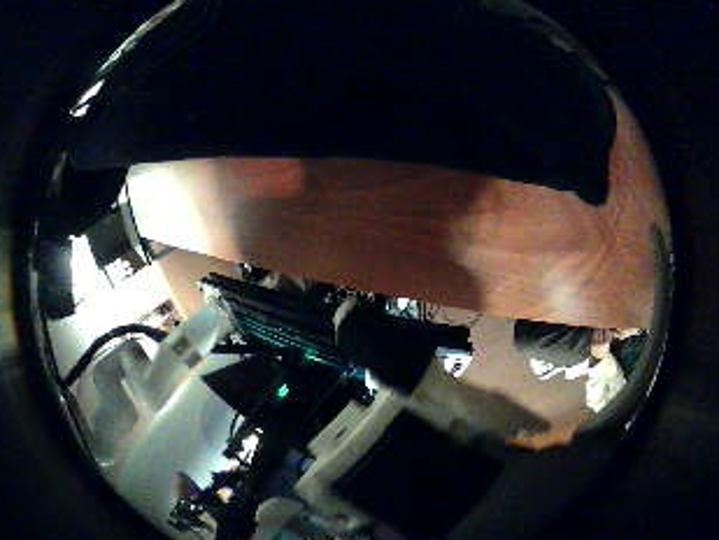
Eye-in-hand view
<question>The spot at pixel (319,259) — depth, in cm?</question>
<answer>12.4 centimeters</answer>
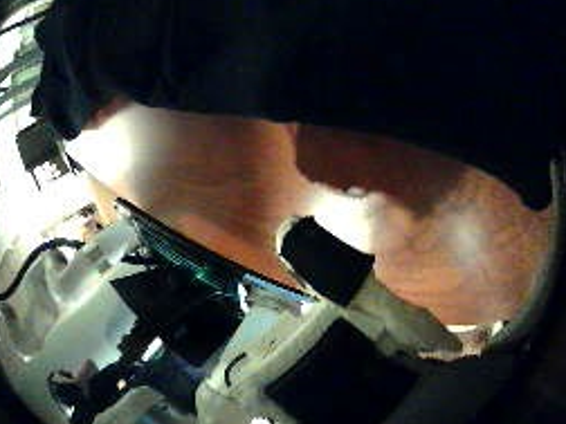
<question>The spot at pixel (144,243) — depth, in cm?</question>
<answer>39.2 centimeters</answer>
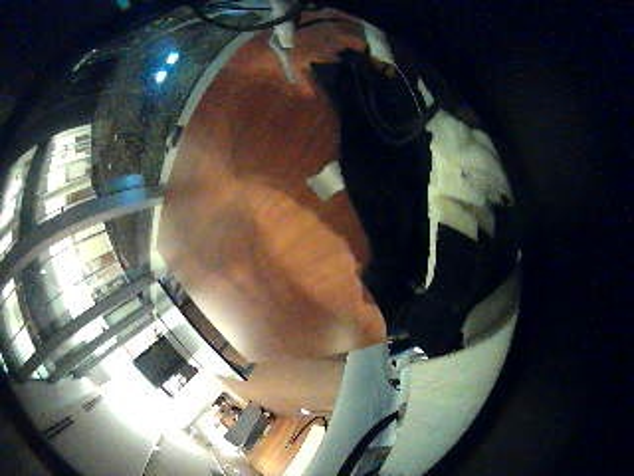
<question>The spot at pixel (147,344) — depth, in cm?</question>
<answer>300.6 centimeters</answer>
